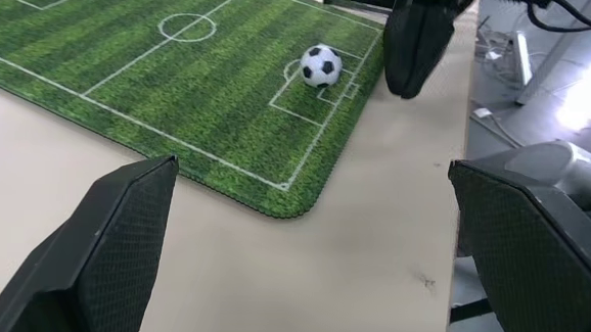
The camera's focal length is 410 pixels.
What does the soccer ball measure across?
0.022 m
How far does the camera sit from the soccer ball?
0.214 m
